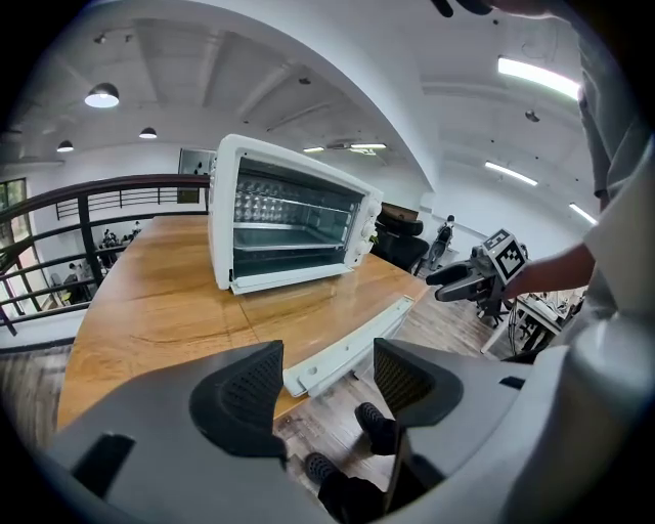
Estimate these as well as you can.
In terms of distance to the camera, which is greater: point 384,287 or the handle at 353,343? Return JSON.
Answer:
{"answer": "point 384,287"}
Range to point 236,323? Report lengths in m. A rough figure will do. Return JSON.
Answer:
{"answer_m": 0.22}
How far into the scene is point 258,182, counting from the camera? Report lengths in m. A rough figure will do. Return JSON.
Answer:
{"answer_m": 0.39}
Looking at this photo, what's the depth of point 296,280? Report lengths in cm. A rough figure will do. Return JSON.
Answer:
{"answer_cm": 34}
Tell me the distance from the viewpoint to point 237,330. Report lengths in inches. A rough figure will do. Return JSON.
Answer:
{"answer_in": 8}
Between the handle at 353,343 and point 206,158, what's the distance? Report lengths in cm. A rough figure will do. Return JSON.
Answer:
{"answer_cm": 659}
